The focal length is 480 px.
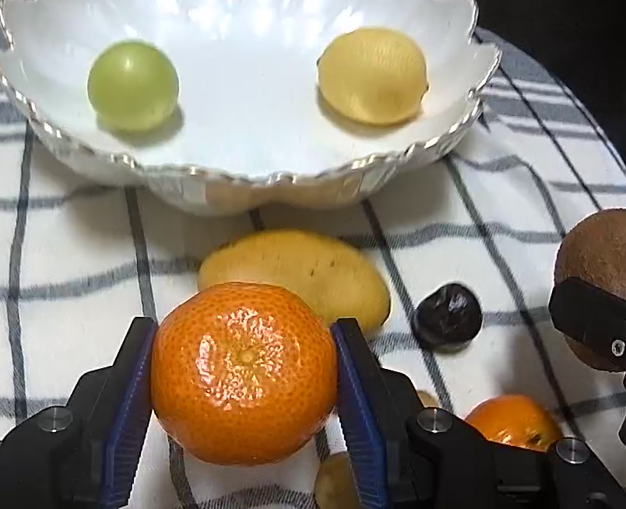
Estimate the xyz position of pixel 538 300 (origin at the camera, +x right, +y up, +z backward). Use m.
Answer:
(0.119, -0.026, -0.233)

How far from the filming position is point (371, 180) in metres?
0.19

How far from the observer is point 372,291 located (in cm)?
19.0

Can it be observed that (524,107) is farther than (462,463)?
Yes

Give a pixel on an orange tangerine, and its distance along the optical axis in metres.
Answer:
(244,372), 0.097 metres

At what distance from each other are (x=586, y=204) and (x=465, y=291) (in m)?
0.15

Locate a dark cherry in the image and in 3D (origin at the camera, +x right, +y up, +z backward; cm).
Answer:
[444,315], at (5.6, -2.6, -19.9)

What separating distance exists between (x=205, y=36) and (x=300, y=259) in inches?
8.16

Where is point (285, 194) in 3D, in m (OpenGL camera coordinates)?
(-0.010, 0.023, -0.179)

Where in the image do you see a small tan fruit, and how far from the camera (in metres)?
(339,490), 0.150 metres

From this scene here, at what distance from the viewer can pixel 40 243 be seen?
0.20m

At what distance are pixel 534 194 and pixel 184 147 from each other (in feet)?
0.68

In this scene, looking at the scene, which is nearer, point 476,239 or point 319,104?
point 476,239

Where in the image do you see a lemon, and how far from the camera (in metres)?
[373,75], 0.235 metres

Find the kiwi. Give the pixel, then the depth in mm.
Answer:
(622, 271), 136 mm

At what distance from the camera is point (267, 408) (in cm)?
9.4

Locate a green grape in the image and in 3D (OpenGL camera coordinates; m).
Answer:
[133,86], at (-0.085, 0.081, -0.209)

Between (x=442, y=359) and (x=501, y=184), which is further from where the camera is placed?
(x=501, y=184)

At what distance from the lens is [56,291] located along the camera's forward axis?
190 mm

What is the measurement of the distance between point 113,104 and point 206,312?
155mm

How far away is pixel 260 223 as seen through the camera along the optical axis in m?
0.23

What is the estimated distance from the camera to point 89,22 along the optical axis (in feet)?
0.86

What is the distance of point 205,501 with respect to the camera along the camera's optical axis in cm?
15.6
